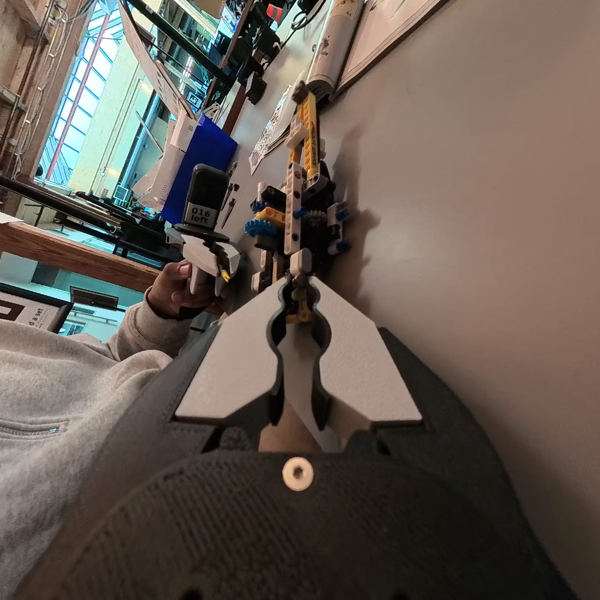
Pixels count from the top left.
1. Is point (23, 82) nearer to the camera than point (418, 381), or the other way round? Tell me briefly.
Point (418, 381) is the nearer one.
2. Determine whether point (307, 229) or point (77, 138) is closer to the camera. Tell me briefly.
Point (307, 229) sits closer.
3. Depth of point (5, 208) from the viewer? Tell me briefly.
Looks like 466.7 centimeters.
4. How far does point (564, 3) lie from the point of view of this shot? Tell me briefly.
About 11.2 centimeters from the camera.
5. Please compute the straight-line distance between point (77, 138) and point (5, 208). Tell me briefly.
Best guess: 184.7 centimeters.
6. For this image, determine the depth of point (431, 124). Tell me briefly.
Looks like 15.3 centimeters.
